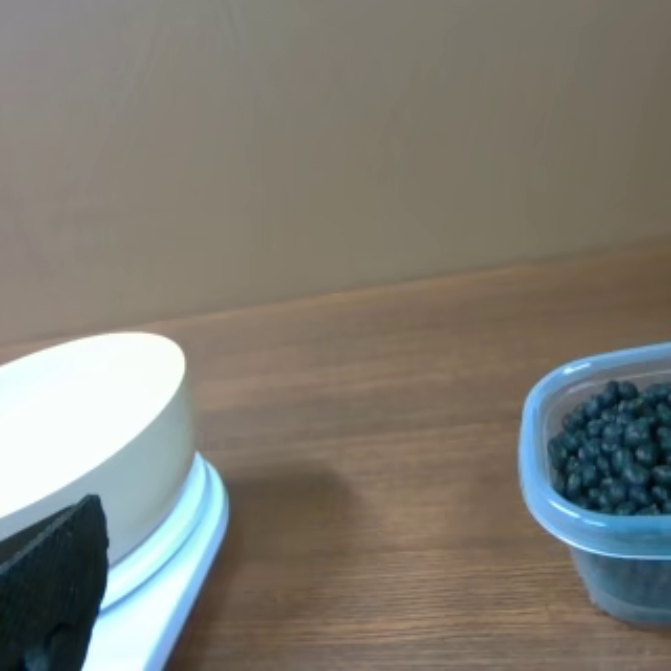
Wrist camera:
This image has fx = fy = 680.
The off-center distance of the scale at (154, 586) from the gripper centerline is 136 mm to the left.
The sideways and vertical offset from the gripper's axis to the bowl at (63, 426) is 226 mm to the left and 170 mm down.
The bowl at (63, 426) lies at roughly 405 mm from the camera.
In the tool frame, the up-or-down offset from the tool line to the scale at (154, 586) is 190 mm down.
